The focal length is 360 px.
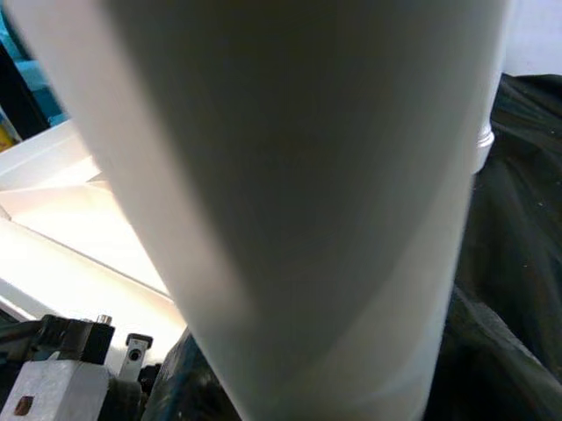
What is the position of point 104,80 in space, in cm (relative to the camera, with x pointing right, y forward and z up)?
(-2.3, 4.6, 1.6)

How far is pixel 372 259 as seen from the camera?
0.06 metres

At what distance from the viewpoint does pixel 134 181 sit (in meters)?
0.05

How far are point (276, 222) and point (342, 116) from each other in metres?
0.02

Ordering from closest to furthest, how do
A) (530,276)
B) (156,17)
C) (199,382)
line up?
(156,17) → (199,382) → (530,276)

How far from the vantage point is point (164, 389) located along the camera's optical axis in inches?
2.38

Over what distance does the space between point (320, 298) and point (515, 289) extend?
0.27m

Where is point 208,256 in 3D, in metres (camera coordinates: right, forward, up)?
(-0.011, 0.054, -0.008)

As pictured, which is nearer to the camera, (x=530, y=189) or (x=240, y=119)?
(x=240, y=119)

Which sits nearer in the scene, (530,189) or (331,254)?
(331,254)

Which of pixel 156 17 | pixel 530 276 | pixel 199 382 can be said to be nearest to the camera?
pixel 156 17

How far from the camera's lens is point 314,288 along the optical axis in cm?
5.5

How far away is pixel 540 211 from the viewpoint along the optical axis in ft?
1.07

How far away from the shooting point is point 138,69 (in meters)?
0.04

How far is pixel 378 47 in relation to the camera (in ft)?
0.14

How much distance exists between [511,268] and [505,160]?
154mm

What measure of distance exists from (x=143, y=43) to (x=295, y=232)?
0.03m

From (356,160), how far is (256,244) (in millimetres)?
18

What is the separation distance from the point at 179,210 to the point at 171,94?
16mm

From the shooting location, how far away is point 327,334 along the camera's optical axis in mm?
59

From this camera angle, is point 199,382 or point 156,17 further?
point 199,382

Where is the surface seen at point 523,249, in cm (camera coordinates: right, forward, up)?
(19.8, 29.1, -3.6)

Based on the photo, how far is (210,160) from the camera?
46 millimetres
